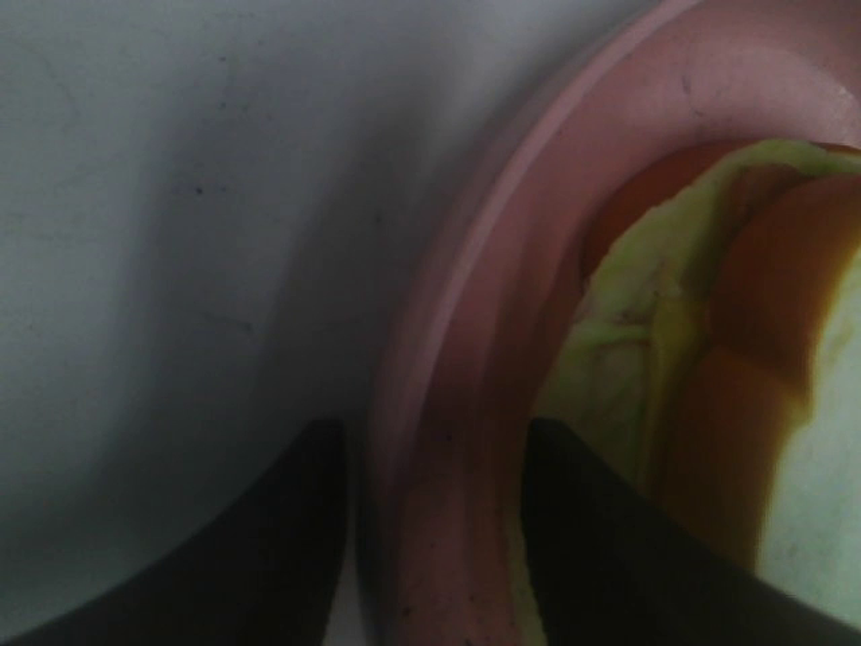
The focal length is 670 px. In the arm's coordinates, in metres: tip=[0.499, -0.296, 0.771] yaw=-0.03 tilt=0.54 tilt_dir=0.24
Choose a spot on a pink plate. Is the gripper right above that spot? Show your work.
Pink plate: at (706, 70)
Going straight down, the gripper lands at: (431, 471)
Error right in the image: about 0.060 m
Error up in the image: about 0.072 m
Image right, in the arm's axes = (cos(yaw), sin(yaw)) = (cos(-0.03), sin(-0.03)) = (1.000, -0.030)
Image up, in the arm's axes = (-sin(yaw), cos(yaw)) = (0.030, 1.000)
Move = error right * image right + error up * image up = 0.060 * (1.000, -0.030) + 0.072 * (0.030, 1.000) = (0.062, 0.070) m
Goal = tip + move = (0.499, -0.296) + (0.062, 0.070) = (0.561, -0.226) m
Distance to move = sqrt(0.062^2 + 0.070^2) = 0.094 m
Lined up (within 0.02 m)? 0.094 >= 0.02, so no
